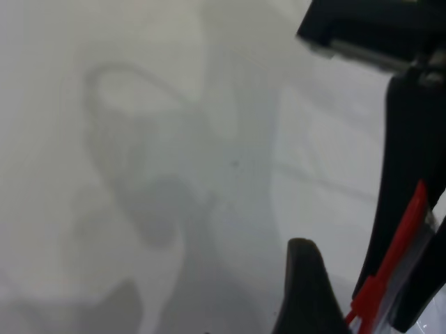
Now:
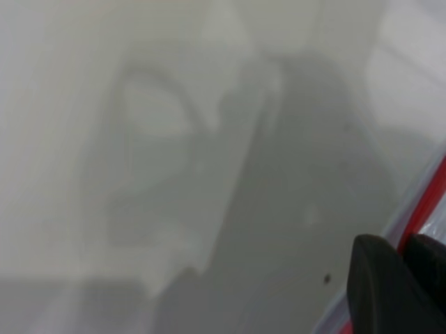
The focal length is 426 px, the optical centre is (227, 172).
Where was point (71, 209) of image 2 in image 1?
out of view
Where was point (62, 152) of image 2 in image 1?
out of view
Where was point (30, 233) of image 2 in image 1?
out of view
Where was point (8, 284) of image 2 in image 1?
out of view
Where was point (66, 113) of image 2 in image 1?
out of view
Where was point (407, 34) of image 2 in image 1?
[292, 70]
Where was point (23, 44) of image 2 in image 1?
out of view
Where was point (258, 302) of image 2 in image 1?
out of view
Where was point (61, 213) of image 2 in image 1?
out of view
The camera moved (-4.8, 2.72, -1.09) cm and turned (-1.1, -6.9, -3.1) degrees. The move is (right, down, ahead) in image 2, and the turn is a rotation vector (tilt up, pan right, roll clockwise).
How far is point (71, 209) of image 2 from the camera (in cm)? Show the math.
In image 1: out of view, so can't triangulate
Estimated depth ≈ 21.4 cm
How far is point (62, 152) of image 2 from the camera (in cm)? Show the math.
In image 1: out of view, so can't triangulate
Estimated depth ≈ 22.2 cm
